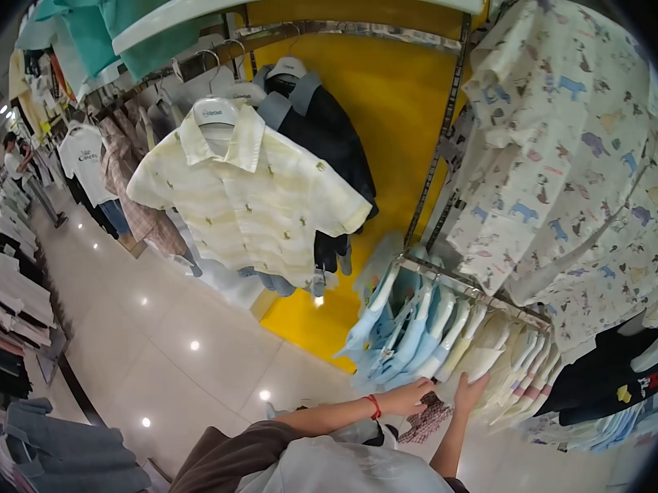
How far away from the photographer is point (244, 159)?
344 millimetres

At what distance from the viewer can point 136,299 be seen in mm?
1397

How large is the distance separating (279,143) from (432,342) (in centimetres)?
51.4

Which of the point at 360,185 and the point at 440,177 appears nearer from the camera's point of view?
the point at 360,185

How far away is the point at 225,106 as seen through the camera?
29.7 cm

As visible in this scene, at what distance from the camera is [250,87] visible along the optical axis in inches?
12.90

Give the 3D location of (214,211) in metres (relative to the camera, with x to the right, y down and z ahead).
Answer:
(-0.222, -0.071, 0.457)

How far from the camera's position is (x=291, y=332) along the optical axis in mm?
1255

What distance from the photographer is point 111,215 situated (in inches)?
42.35

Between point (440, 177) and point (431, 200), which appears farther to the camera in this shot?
point (431, 200)

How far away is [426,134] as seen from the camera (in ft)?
1.670

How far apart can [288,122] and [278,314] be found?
1.120 m

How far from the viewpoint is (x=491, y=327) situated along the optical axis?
0.585 m

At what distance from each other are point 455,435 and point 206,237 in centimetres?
70.0

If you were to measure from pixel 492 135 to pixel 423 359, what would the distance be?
49.2cm

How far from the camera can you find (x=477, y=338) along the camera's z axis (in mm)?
587

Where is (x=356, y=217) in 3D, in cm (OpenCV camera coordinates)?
(4.2, -4.3, 38.1)

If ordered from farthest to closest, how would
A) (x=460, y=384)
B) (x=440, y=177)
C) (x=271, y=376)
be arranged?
(x=271, y=376) > (x=440, y=177) > (x=460, y=384)

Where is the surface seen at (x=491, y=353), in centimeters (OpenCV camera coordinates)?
(37.4, 23.7, 45.1)

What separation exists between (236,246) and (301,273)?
16.0 cm

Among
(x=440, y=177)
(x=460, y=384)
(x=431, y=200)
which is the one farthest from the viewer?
(x=431, y=200)

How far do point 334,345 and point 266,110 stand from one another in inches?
43.01
